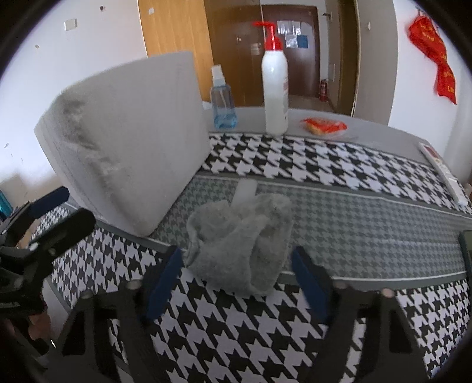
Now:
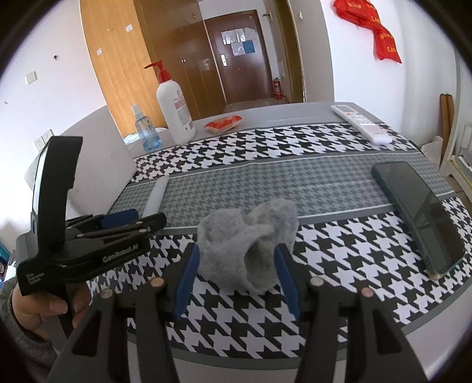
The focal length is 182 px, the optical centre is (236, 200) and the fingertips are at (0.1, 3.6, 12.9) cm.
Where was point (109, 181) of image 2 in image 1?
[179, 164]
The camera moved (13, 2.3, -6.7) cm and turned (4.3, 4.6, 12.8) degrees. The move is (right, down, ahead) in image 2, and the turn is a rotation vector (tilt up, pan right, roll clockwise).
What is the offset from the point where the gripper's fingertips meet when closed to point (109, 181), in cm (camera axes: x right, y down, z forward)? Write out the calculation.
Match in image 1: (179, 164)
Lens distortion: too large to triangulate
Depth by eye ~ 25.1 cm
Right of the camera ~ -21.4 cm
Down from the camera ~ -3.3 cm
From the fingertips = (right, down, depth) - fingertips = (-21.4, -3.3, 25.1) - (0.1, 3.6, 12.9) = (-21.5, -6.9, 12.2) cm
Between the fingers? no
